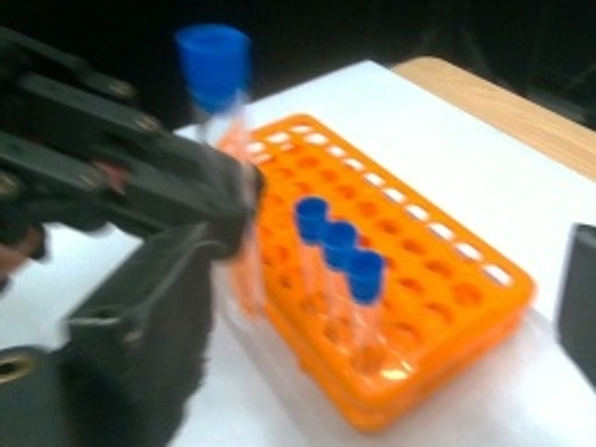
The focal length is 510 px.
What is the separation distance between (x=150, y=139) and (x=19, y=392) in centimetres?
12.5

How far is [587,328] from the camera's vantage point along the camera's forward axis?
0.277ft

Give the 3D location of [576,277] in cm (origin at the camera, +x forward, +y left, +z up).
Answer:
(8.8, -5.0, -1.0)

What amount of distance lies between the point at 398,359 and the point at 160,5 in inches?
38.10

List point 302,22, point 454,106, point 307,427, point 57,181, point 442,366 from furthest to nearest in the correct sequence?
1. point 302,22
2. point 454,106
3. point 307,427
4. point 442,366
5. point 57,181

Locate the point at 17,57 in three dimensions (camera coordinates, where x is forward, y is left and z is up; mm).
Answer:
(183, 97, 58)

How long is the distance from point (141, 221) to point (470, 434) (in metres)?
0.20

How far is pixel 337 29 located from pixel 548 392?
1.26m

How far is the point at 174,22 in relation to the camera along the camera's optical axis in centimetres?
104.9

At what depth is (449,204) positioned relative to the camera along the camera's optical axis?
1.296ft

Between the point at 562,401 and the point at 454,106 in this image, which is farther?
the point at 454,106

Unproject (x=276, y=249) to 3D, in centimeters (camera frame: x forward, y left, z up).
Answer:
(31.1, 1.2, -1.6)

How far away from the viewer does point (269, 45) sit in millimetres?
1241

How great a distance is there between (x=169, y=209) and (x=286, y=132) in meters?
0.27

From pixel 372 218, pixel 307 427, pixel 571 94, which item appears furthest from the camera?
pixel 571 94

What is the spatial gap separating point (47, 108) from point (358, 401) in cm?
17.4

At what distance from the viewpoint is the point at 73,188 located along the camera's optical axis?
0.15 meters

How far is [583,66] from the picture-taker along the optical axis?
1.40 metres

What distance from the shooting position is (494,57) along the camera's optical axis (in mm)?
1557

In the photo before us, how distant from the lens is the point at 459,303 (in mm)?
276

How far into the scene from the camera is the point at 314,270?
251 millimetres

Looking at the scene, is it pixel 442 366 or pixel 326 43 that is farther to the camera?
pixel 326 43

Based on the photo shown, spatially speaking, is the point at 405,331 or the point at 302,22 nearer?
the point at 405,331
